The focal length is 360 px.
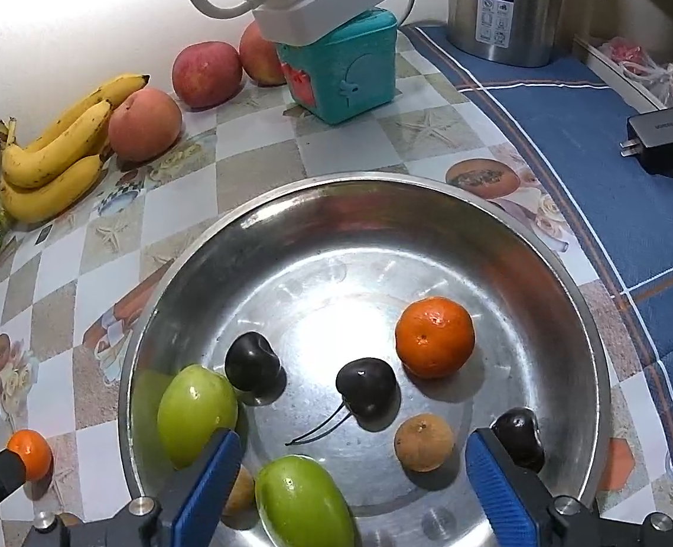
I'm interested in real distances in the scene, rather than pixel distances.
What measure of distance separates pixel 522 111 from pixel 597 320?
0.198 meters

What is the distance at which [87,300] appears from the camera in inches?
9.00

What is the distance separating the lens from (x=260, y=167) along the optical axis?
26.2cm

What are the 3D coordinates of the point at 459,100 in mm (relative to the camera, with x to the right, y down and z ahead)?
(104, -156, 279)

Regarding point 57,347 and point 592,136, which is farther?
point 592,136

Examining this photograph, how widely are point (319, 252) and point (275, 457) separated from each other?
115 mm

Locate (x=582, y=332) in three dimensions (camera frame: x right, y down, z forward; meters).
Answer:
(0.111, 0.022, 0.135)

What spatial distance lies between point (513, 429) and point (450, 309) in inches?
2.32

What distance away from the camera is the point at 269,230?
0.666 feet

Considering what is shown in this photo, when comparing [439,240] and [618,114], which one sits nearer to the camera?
[439,240]

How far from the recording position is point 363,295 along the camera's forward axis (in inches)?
7.67

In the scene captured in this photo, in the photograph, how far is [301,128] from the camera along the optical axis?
0.282 m

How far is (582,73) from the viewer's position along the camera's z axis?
31.0 centimetres

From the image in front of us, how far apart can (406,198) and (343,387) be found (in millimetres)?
105

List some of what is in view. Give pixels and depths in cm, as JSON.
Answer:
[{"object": "steel bowl", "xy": [553, 267], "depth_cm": 15.2}]

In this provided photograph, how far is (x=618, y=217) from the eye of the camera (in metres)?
0.200

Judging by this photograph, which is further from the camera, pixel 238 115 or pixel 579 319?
pixel 238 115

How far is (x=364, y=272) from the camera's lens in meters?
0.201
